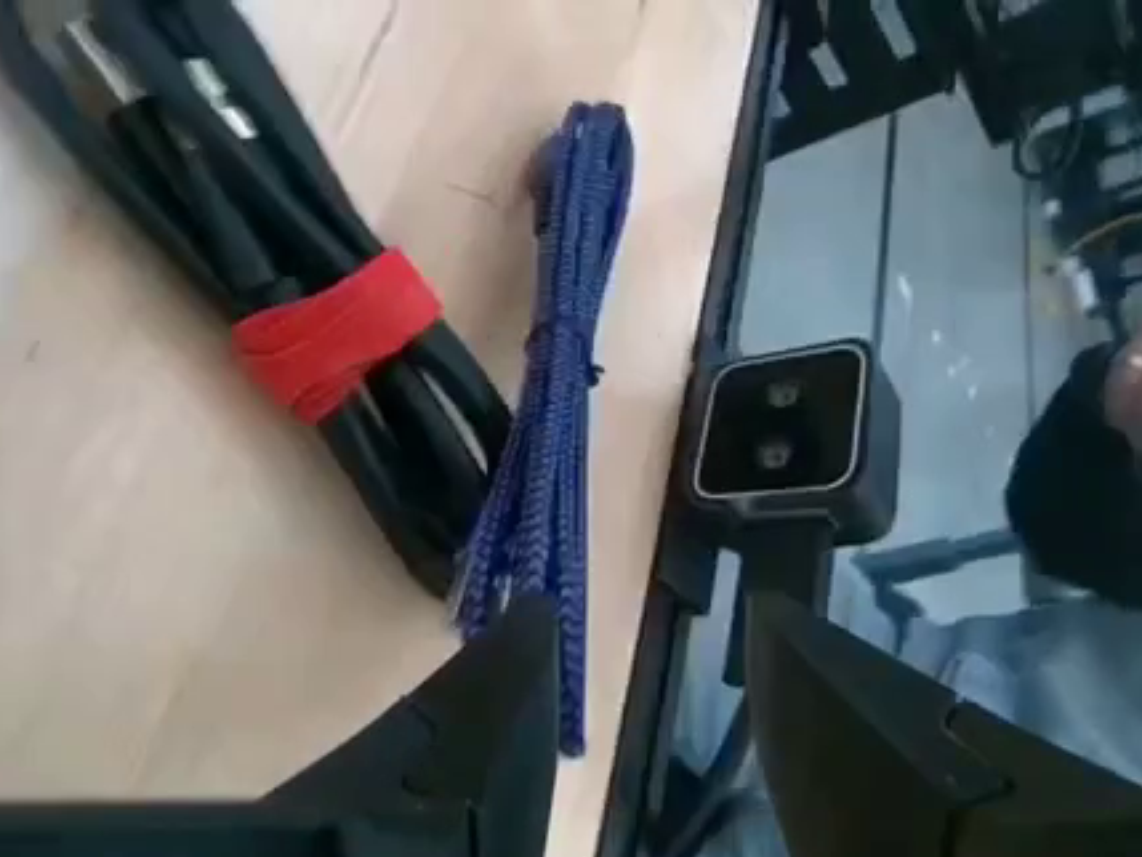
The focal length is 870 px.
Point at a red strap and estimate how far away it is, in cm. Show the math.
Pixel: (315, 342)
Endpoints: (263, 384), (414, 266)
Apparent size = sqrt((414 - 263)^2 + (384 - 266)^2) = 192 px
Physical size: about 3.1 cm
Depth = focal length * physical size / apparent size = 870 * 3.1 / 192 = 14.0 cm
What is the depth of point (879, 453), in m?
0.21
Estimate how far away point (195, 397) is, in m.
0.14
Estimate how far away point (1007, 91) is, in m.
0.58
